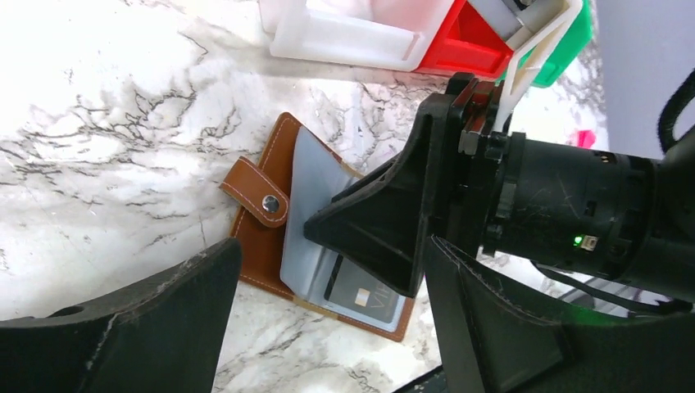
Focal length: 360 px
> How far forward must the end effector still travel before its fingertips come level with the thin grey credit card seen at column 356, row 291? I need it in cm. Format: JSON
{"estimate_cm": 2.9}
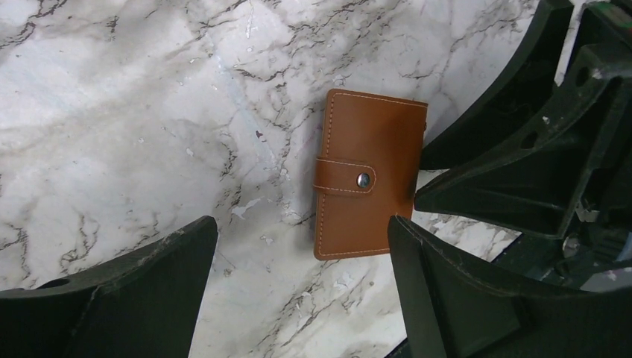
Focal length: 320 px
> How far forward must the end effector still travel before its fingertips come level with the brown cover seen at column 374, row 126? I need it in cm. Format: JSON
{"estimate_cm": 7.4}
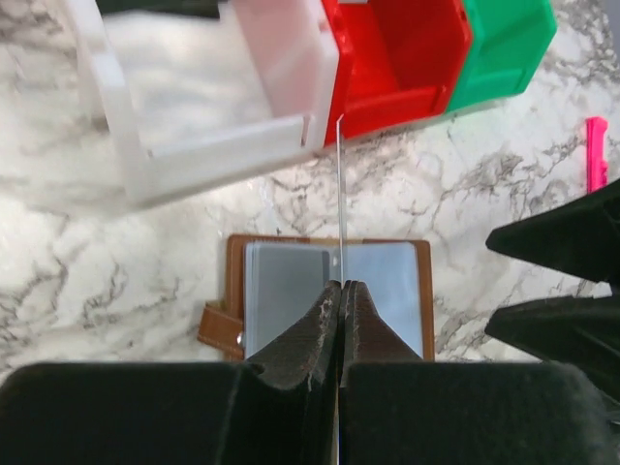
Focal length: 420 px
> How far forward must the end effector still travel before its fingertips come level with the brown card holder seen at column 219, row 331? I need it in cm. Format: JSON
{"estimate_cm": 3.4}
